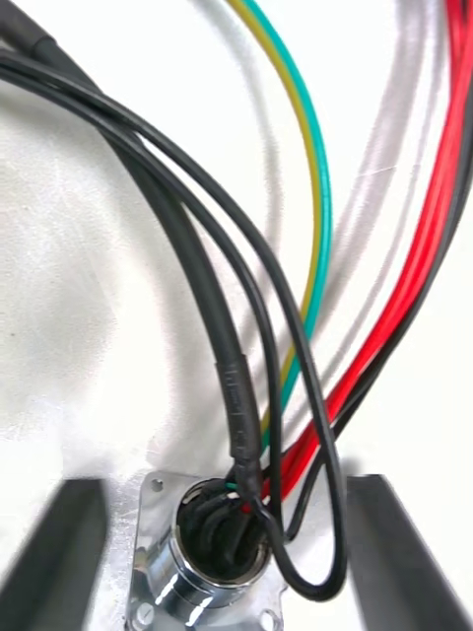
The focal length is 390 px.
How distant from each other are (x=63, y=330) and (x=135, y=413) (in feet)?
0.084

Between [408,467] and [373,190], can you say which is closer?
[373,190]

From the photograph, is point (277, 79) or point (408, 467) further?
point (408, 467)

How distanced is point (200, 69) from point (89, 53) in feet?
0.066

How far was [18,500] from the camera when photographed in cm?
9.8

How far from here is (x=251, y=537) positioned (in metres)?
0.080

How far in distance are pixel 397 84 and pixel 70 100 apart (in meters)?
0.060

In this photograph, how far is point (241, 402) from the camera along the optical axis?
6.9cm

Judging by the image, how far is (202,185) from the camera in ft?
0.223

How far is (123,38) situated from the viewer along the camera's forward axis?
68 millimetres

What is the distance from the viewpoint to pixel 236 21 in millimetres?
69

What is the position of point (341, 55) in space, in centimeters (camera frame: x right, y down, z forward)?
(2.0, -4.8, 7.2)

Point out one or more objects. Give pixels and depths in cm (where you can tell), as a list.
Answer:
- round metal socket (211, 557): 8.0 cm
- wire harness (317, 198)

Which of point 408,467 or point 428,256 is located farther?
point 408,467

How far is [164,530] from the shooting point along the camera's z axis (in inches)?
3.47

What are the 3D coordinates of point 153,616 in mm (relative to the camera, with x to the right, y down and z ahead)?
(-17, 64, 81)

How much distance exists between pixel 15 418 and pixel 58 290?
34 millimetres

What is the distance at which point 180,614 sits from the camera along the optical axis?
8.2cm
